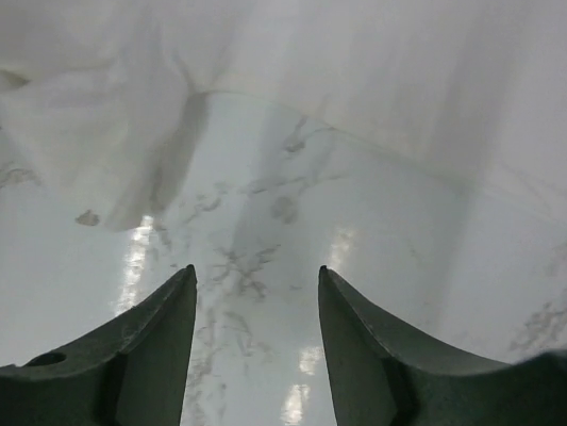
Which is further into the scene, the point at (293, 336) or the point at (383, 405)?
point at (293, 336)
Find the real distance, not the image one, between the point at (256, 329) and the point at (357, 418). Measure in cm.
11.5
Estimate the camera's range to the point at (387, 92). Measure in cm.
19.5
